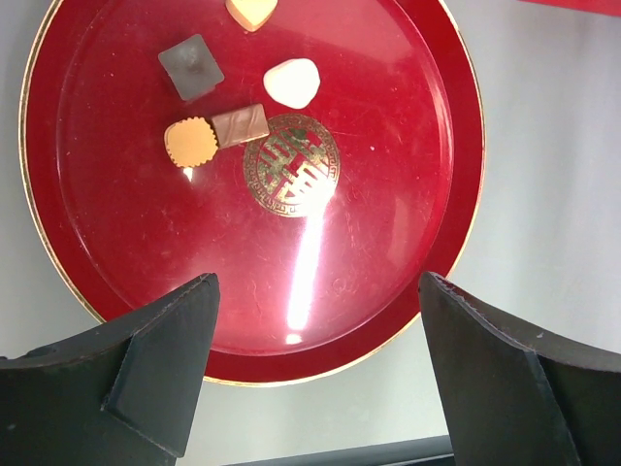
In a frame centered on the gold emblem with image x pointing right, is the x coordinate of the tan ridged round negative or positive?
negative
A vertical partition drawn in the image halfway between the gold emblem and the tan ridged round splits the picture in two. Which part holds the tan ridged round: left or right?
left
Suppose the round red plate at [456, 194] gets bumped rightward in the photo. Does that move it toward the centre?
no
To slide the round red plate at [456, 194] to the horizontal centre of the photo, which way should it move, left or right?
left
